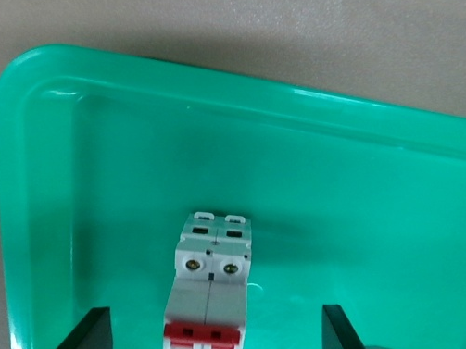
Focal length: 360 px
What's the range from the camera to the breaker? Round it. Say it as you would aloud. sixteen centimetres
